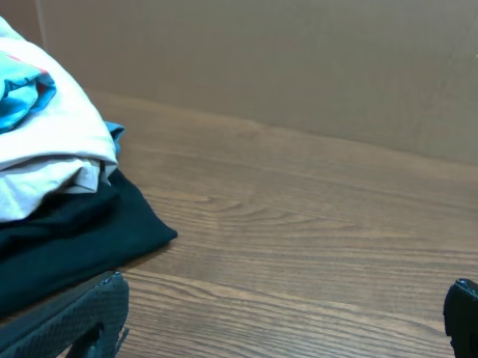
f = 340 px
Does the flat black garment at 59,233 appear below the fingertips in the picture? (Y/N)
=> N
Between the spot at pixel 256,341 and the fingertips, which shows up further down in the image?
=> the spot at pixel 256,341
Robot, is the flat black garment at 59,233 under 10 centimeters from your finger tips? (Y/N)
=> N
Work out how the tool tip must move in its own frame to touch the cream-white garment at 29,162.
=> left by 18.8 centimeters, down by 2.8 centimeters and forward by 14.9 centimeters
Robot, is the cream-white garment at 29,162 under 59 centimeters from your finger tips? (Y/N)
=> Y
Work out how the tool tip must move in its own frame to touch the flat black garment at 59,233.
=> left by 17.9 centimeters, down by 8.6 centimeters and forward by 14.1 centimeters
